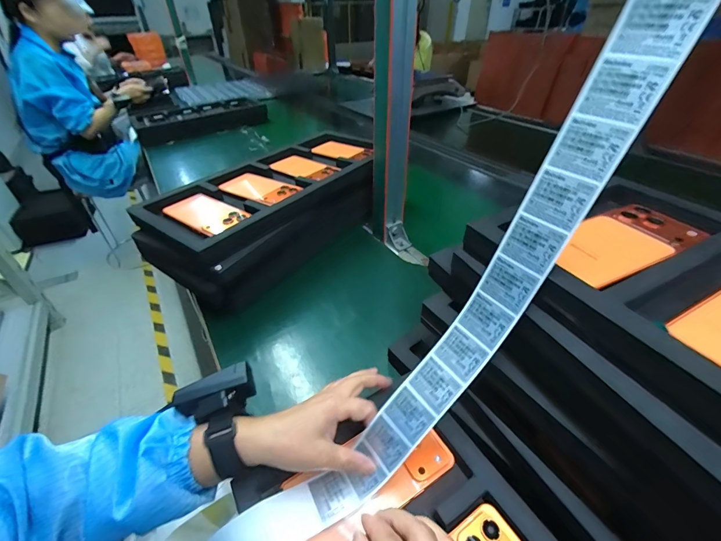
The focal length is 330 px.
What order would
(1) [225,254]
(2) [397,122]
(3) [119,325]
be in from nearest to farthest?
(1) [225,254], (2) [397,122], (3) [119,325]

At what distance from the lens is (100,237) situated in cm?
183.4

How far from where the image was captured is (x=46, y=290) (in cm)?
153.3

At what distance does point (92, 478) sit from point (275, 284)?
0.338m

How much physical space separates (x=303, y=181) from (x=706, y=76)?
114.5 cm

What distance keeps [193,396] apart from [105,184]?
1.566m

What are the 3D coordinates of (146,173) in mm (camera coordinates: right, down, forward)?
(-963, -435, 1484)

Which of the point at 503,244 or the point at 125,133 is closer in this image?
the point at 503,244

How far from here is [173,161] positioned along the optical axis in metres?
1.056

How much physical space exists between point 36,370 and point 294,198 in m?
1.539

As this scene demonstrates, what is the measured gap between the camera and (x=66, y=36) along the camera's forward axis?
1.233m

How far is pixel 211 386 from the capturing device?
0.310 m

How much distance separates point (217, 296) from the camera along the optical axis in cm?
47.4

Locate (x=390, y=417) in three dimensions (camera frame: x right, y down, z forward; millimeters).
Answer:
(28, 138, 310)

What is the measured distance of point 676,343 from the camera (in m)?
0.207

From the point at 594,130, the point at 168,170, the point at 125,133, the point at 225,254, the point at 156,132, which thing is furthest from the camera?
the point at 125,133

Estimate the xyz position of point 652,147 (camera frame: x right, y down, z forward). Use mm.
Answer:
(925, -390, 1042)

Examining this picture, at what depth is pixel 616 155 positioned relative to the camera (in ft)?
0.704

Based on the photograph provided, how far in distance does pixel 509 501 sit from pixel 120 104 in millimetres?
1779

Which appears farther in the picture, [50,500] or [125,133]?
[125,133]

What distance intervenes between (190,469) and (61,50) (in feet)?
5.243

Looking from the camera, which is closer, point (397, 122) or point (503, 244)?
point (503, 244)

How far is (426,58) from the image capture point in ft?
6.702
